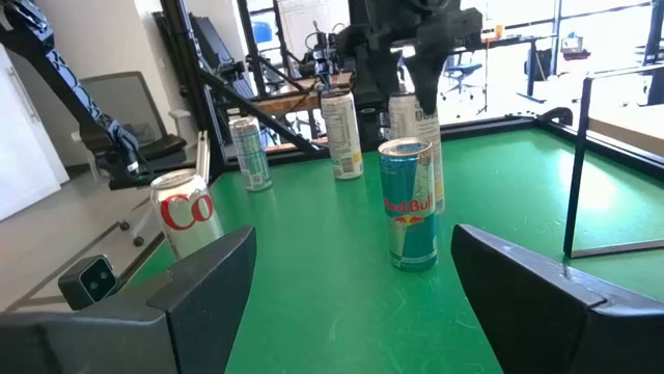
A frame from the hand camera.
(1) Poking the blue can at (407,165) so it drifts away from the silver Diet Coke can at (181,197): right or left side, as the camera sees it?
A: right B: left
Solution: B
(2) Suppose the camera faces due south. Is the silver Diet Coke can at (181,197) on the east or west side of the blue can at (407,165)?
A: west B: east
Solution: B
